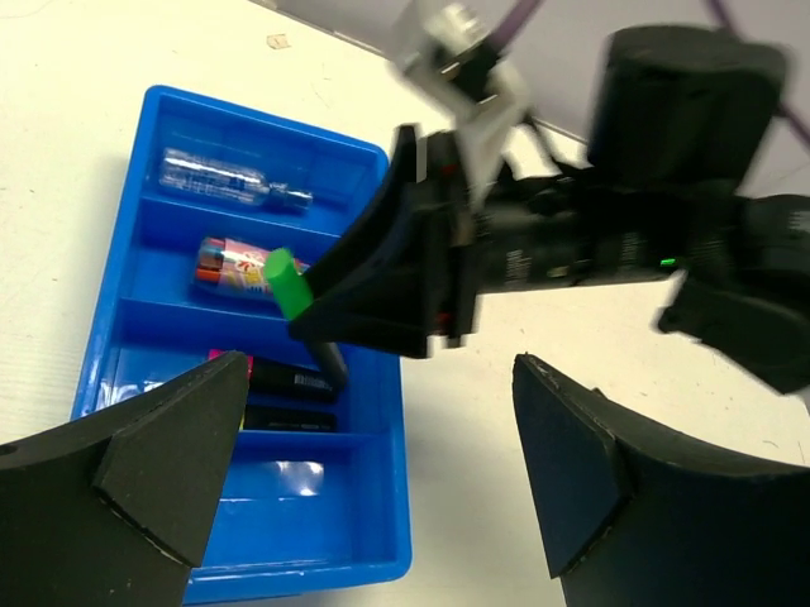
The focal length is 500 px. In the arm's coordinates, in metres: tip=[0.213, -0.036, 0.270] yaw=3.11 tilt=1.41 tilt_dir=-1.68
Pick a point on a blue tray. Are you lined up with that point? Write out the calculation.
Blue tray: pixel (313, 506)
Spot straight below the gripper: (227, 489)
Offset right in the picture ≈ 0.063 m
Offset up in the picture ≈ -0.008 m
Picture right, in the arm's axes = (cos(yaw), sin(yaw)) = (cos(3.11), sin(3.11)) = (-1.000, 0.032)
Picture up, in the arm's axes = (-sin(yaw), cos(yaw)) = (-0.032, -1.000)
Move = offset right × picture right + offset up × picture up = 0.063 × (-1.000, 0.032) + (-0.008) × (-0.032, -1.000) = (-0.063, 0.010) m
Goal = tip + move = (0.213, -0.036) + (-0.063, 0.010) = (0.150, -0.026) m
Distance to move = √((-0.063)² + 0.010²) = 0.064 m
Lined up (within 0.02 m)? 0.064 ≥ 0.02, so no
